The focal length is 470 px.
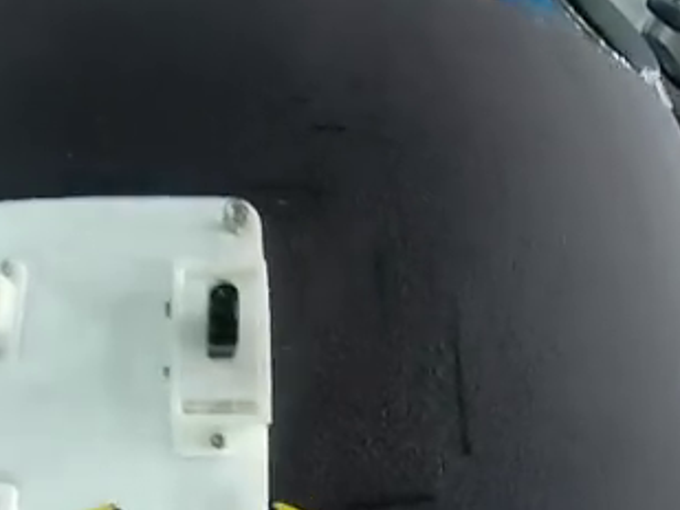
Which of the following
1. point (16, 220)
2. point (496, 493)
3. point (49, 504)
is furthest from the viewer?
point (496, 493)

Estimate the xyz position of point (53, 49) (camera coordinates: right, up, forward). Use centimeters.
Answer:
(-13.6, 11.6, 19.3)

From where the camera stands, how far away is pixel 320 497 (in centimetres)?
15.0

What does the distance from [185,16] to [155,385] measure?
198mm

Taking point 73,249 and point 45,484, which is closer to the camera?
point 45,484

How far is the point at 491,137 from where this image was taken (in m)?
0.251

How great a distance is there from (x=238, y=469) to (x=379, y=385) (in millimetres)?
63

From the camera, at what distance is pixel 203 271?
14.0 centimetres

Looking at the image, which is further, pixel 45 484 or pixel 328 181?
pixel 328 181

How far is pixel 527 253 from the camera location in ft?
0.739

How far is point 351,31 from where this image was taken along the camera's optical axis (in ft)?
0.832

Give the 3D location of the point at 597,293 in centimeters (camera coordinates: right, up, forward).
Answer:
(14.8, -1.3, 23.5)

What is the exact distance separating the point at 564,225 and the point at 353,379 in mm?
160

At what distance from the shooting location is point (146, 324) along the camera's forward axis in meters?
0.146

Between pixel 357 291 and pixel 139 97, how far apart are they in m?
0.130

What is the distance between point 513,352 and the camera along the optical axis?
0.200m

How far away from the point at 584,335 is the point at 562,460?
6.5cm

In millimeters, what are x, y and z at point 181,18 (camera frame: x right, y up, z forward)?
(-76, 134, 223)

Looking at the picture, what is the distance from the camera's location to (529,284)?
0.218m

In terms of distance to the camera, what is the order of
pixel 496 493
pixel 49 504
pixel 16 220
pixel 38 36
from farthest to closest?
1. pixel 38 36
2. pixel 496 493
3. pixel 16 220
4. pixel 49 504

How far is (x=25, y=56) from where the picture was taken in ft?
0.615

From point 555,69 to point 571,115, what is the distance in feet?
0.164

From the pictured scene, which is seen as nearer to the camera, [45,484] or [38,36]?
[45,484]
